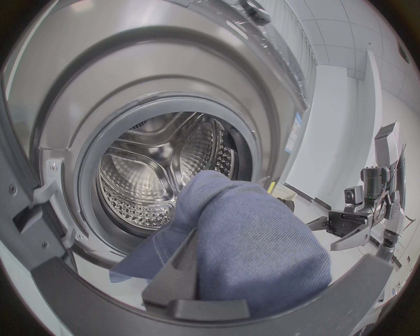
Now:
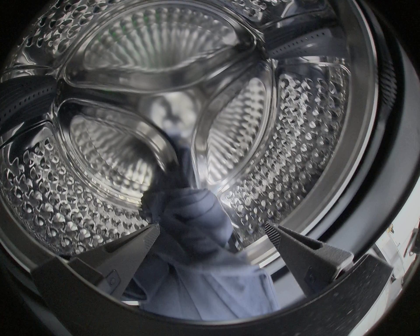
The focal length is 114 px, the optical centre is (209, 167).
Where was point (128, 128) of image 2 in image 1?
[139, 159]
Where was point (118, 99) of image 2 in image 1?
[133, 145]
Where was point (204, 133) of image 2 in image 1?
[176, 158]
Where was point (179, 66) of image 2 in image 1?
[161, 129]
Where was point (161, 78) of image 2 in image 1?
[153, 136]
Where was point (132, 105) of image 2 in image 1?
[140, 148]
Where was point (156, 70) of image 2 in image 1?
[151, 132]
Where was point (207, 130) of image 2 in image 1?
[178, 156]
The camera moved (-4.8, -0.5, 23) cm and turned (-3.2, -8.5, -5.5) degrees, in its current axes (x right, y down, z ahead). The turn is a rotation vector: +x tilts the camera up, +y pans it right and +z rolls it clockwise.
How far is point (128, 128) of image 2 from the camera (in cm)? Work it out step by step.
Match in image 1: (139, 159)
Lens distortion: too large to triangulate
Depth ≈ 16.8 cm
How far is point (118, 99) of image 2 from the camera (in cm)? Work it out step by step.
Match in image 1: (133, 145)
Lens distortion: too large to triangulate
Depth ≈ 13.8 cm
